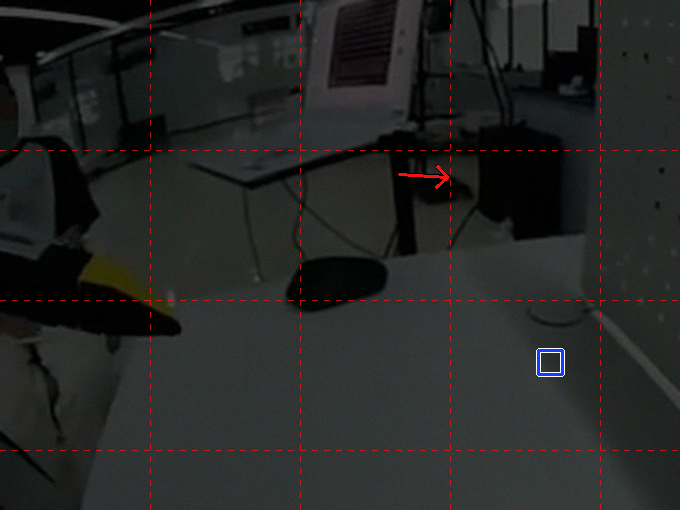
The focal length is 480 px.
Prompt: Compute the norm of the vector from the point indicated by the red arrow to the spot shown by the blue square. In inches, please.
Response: 128.0

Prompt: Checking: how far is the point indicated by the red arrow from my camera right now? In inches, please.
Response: 136.2

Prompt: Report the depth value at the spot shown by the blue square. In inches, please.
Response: 13.1

